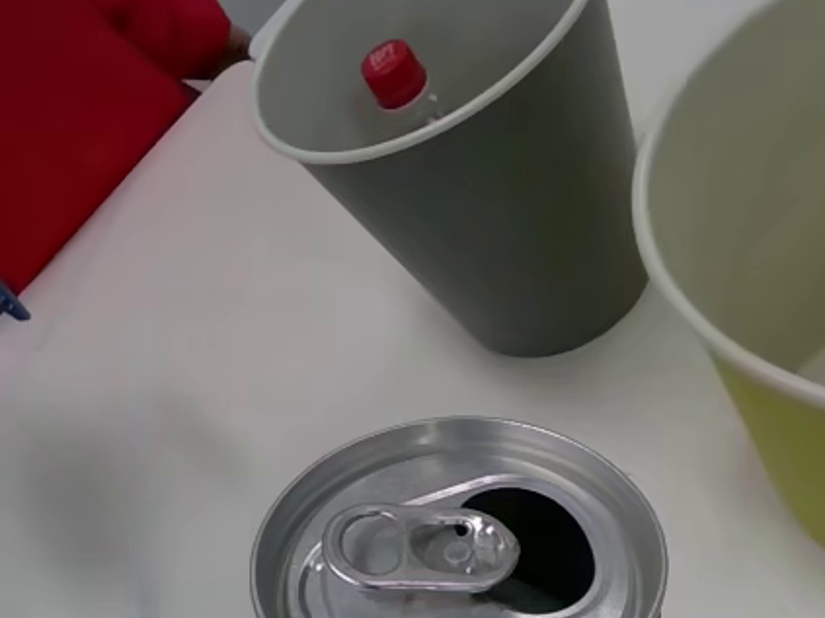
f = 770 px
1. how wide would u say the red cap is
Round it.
The red cap: about 3 cm.
